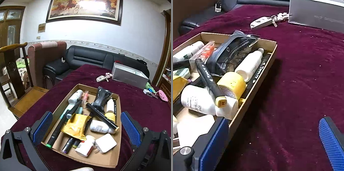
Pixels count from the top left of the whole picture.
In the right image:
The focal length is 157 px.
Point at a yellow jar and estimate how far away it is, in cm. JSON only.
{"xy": [231, 85], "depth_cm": 20.4}
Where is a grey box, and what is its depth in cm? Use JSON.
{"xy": [328, 15], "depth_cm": 45.9}
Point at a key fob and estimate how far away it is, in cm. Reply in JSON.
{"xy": [260, 21], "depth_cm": 47.7}
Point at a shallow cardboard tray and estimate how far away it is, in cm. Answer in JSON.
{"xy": [243, 107], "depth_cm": 19.1}
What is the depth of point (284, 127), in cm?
20.4
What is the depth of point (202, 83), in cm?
24.4
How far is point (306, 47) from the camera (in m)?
0.39
